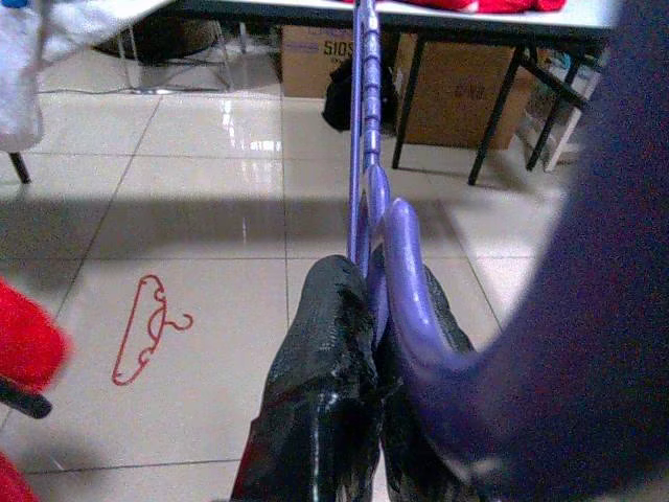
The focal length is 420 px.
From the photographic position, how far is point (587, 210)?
4.8 cm

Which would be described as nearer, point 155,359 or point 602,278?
point 602,278

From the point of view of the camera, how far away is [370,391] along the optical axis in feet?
0.205

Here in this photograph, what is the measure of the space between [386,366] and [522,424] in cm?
2.2

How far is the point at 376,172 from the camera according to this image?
11.1 centimetres

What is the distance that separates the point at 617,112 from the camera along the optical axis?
48mm

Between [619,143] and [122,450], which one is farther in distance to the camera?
[122,450]

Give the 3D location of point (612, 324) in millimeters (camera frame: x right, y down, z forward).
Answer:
(32, 9, 49)

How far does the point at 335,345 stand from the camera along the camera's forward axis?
2.45 inches

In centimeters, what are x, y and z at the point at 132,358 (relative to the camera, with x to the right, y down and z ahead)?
(-45.1, 25.1, 95.1)

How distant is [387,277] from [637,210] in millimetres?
37

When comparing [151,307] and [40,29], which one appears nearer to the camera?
[40,29]

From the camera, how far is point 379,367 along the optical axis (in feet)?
0.239

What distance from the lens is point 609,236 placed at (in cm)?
4.8

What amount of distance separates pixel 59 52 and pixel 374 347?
63.5cm

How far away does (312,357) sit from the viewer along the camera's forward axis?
62 millimetres

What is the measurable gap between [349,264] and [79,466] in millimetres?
934

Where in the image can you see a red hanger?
(145,329)
